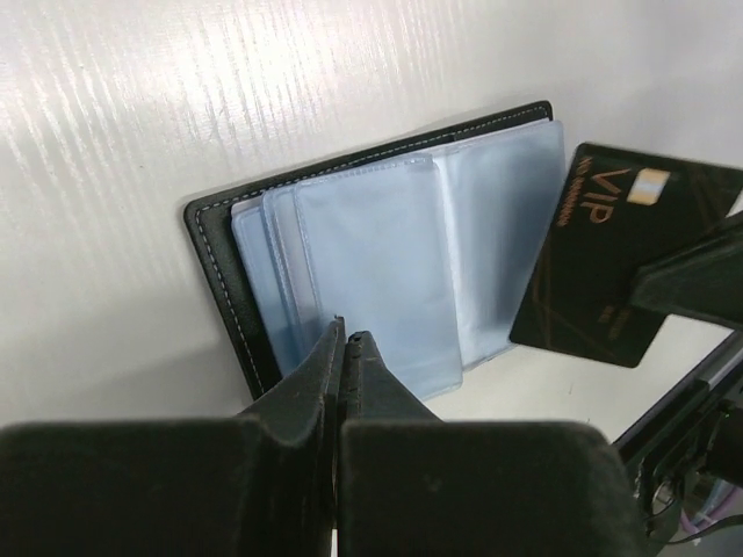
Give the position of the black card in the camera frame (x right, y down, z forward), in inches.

(3.5, -1.0, 6.0)

